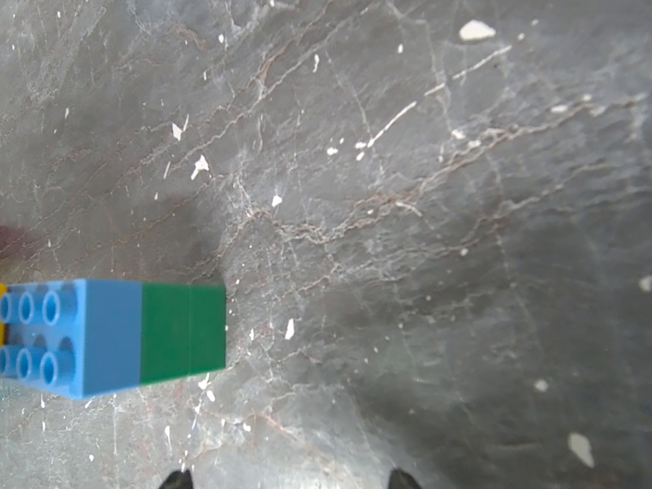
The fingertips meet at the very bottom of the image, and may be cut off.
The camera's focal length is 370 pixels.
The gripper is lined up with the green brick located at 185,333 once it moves 1.6 inches left and 0.3 inches up.
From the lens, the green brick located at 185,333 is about 5.4 inches away.
